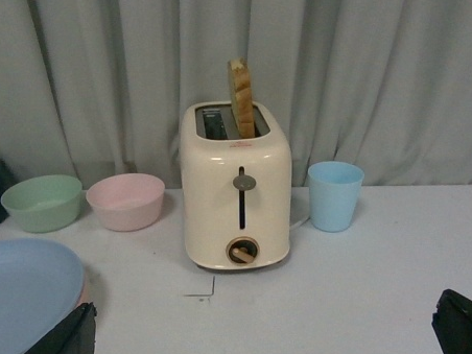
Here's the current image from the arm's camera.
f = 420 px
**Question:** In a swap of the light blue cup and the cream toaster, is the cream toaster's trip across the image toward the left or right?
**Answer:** right

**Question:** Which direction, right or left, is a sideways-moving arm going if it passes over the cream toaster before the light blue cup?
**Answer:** right

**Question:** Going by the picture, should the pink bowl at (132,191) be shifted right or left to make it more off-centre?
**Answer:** left

